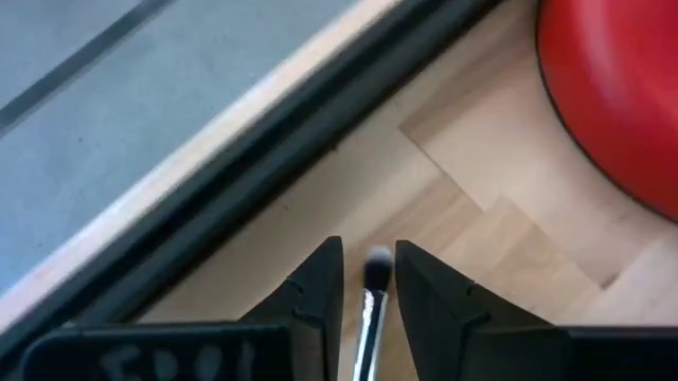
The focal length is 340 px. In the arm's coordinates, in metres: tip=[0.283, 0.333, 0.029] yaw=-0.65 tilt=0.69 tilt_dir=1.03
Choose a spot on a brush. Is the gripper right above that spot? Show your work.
Brush: pixel (379, 258)
Spot straight below the gripper: (374, 259)
Gap right in the picture ≈ 0.002 m
Gap up in the picture ≈ 0.000 m
Picture right, in the arm's axes = (cos(yaw), sin(yaw)) = (cos(-0.65), sin(-0.65)) = (0.796, -0.605)
Picture up, in the arm's axes = (-sin(yaw), cos(yaw)) = (0.605, 0.796)
Move = gap right × picture right + gap up × picture up = 0.002 × (0.796, -0.605) + 0.000 × (0.605, 0.796) = (0.002, -0.001) m
New position = tip + move = (0.283, 0.333) + (0.002, -0.001) = (0.285, 0.332) m
Distance to move = √(0.002² + (-0.001)²) = 0.002 m
Lined up (within 0.02 m)? 0.002 < 0.02, so yes
